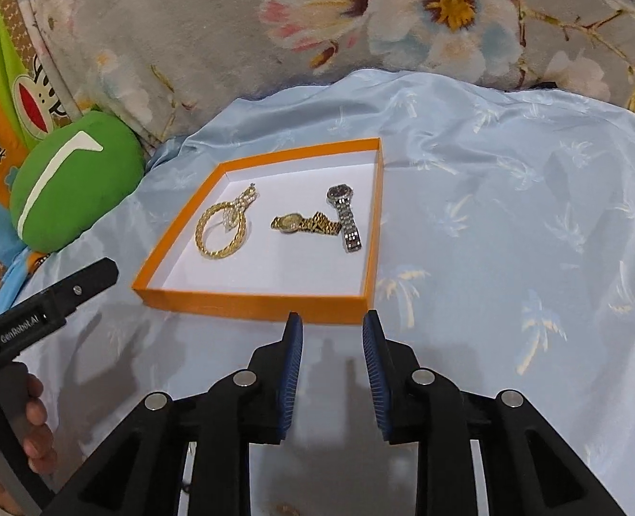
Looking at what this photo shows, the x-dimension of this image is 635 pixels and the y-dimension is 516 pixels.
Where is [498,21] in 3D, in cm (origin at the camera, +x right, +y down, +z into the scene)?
(23.6, -31.2, 23.9)

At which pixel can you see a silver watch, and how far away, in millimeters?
[344,217], 254 millimeters

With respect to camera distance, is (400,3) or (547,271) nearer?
(547,271)

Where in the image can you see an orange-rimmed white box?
(254, 300)

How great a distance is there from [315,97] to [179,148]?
0.321 metres

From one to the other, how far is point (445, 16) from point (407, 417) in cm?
42.4

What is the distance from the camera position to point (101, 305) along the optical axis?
0.891 ft

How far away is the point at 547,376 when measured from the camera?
12.2 centimetres

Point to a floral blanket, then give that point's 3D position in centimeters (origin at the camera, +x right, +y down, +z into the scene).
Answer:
[378,13], at (7.6, -32.2, 28.4)

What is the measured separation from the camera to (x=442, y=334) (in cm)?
16.6

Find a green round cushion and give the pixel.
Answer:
[74, 181]

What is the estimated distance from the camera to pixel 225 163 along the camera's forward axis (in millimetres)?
356

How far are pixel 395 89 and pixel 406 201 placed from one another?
0.571 feet

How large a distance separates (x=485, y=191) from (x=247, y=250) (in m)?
0.228

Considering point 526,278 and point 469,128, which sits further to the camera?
point 469,128

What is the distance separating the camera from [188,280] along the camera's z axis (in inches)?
10.33

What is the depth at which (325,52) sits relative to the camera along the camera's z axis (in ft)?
1.158

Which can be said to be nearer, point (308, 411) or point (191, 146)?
point (308, 411)

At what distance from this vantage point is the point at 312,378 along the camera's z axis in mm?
169

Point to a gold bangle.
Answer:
(220, 231)

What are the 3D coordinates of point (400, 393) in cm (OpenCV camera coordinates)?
(2.2, 3.7, 7.3)

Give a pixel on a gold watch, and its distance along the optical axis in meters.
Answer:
(304, 224), 0.264 meters

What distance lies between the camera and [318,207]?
0.285m
